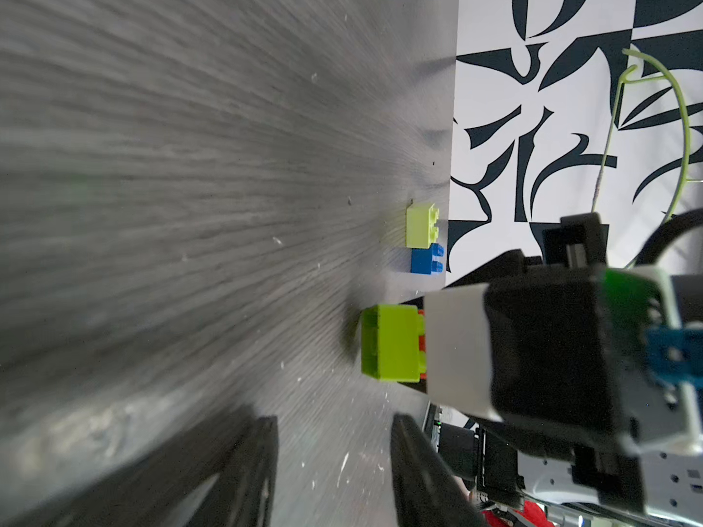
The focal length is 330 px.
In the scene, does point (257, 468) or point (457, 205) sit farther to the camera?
point (457, 205)

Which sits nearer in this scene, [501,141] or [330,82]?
[330,82]

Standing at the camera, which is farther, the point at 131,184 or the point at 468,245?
the point at 468,245

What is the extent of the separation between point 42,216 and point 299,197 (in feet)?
0.23

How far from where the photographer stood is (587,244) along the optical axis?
5.50 inches

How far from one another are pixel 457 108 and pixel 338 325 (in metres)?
0.70

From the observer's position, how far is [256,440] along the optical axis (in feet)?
0.27

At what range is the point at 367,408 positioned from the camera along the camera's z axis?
0.677 feet

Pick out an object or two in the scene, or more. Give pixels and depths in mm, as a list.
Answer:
- blue brick (426, 259): 305 mm
- yellow-green brick (390, 341): 146 mm

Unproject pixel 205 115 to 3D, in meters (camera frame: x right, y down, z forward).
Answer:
(-0.031, -0.030, 0.066)

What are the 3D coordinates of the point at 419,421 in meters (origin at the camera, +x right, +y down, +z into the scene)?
(0.089, 0.198, 0.450)

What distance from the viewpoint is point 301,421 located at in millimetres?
121

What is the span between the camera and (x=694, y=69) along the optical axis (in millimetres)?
586

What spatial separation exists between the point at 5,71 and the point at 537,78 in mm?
811

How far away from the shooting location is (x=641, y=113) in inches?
24.28

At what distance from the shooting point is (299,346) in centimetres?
11.4

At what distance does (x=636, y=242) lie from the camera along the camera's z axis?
649 millimetres

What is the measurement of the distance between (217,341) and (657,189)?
0.82 meters
